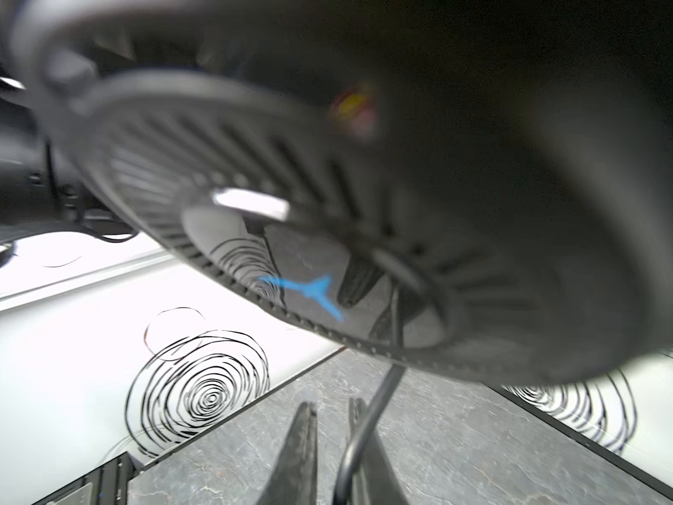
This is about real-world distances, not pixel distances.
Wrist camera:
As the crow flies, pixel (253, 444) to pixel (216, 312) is 27.6 centimeters.
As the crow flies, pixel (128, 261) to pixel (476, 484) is 71.1 centimeters.
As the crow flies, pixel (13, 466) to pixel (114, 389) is 18.2 centimeters.
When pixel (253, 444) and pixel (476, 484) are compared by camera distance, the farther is pixel (253, 444).
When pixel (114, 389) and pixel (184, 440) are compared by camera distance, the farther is pixel (184, 440).
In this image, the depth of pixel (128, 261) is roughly 51.6 centimeters.
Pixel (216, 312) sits 65.6 centimeters from the camera.
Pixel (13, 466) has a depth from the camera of 49.6 centimeters.
